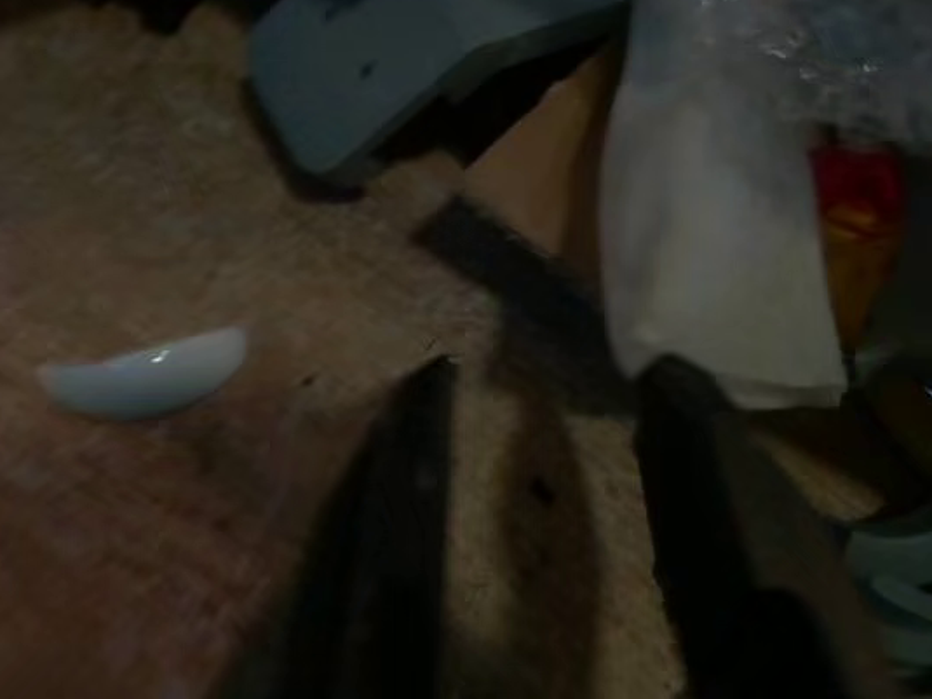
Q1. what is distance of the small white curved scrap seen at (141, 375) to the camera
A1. Somewhere near 13 centimeters.

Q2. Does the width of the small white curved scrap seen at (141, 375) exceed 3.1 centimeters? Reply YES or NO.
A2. NO

